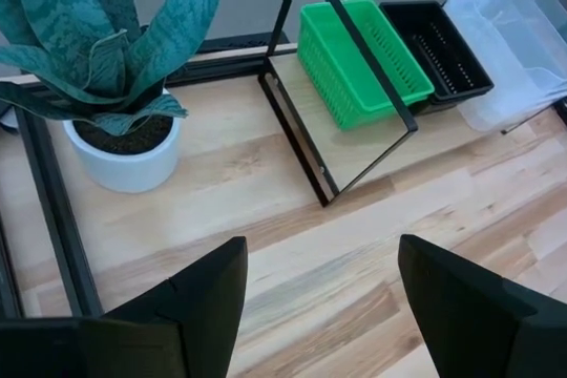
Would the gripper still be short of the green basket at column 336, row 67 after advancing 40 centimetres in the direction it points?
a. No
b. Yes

a

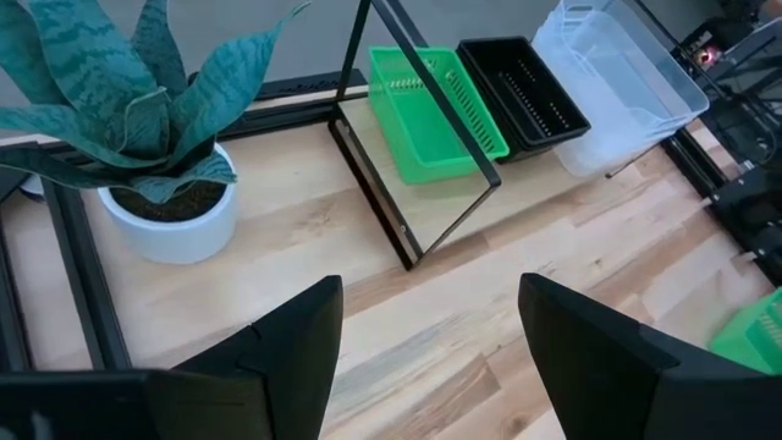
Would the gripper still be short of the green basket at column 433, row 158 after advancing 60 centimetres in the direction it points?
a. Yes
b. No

b

